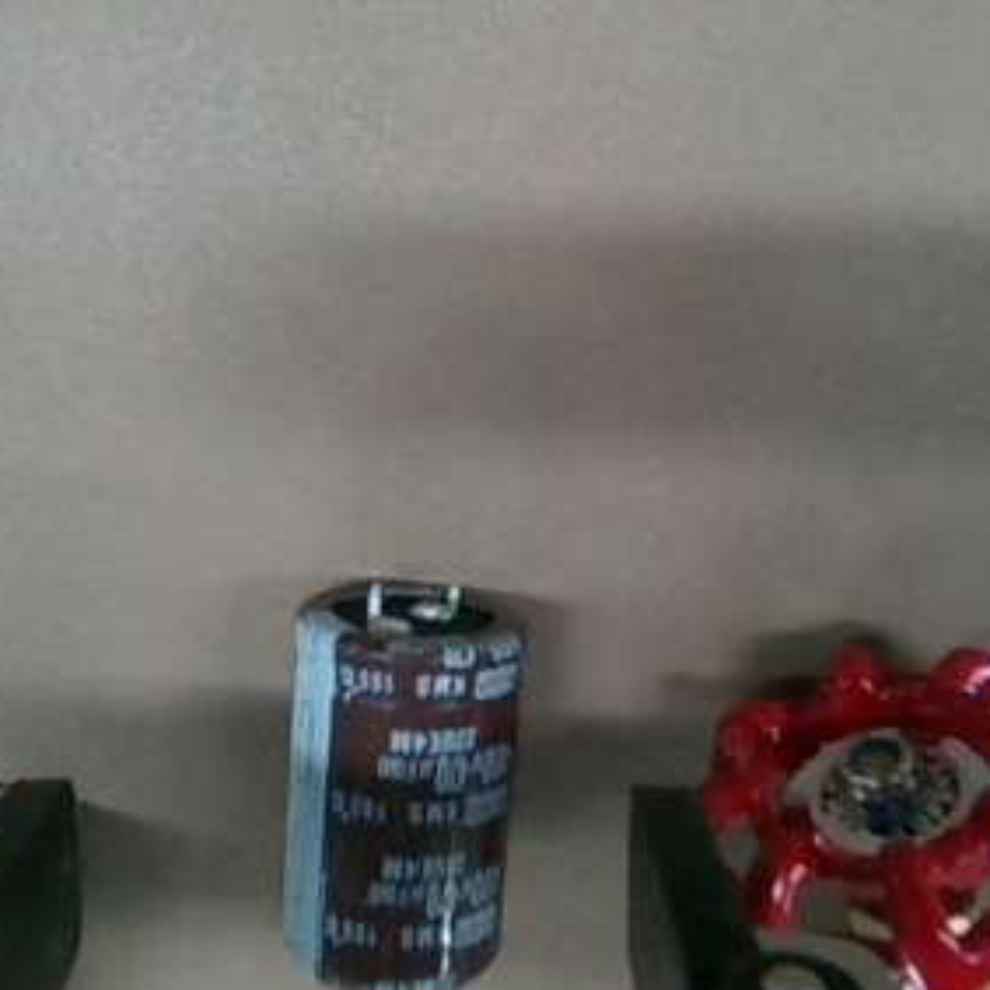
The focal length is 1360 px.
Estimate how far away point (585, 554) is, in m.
0.189
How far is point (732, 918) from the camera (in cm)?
12.6
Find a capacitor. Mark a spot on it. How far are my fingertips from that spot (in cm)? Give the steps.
Where the fingertips would meet: pixel (349, 891), depth ~ 16.4 cm
Capacitor: pixel (407, 788), depth ~ 16.5 cm
Forward = object depth - fingertip depth = 16.5 - 16.4 = 0.1 cm
Right of the fingertips ~ 0.7 cm
Down from the fingertips ~ -1.2 cm
Straight-line distance = sqrt(forward**2 + right**2 + down**2) = sqrt(0.1**2 + 0.7**2 + (-1.2)**2) = 1.4 cm
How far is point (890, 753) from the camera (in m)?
0.161
